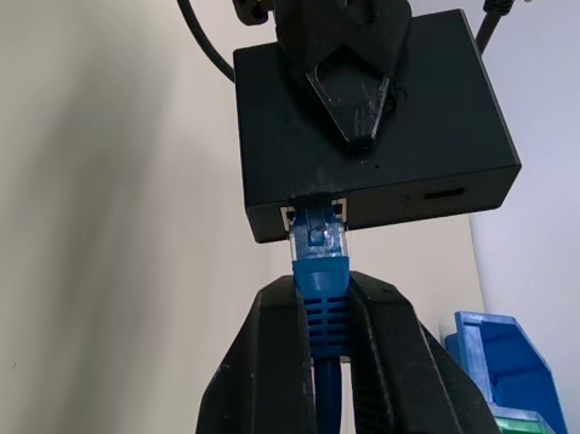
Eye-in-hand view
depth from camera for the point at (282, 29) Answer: 0.115 metres or so.
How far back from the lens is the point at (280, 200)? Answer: Close to 0.094 metres.
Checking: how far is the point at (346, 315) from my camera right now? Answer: 0.087 metres, roughly.
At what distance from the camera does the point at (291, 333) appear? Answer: 0.072 metres from the camera.
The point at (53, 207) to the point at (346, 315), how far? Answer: It comes to 0.164 metres.
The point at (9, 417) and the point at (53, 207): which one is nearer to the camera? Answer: The point at (9, 417) is nearer.
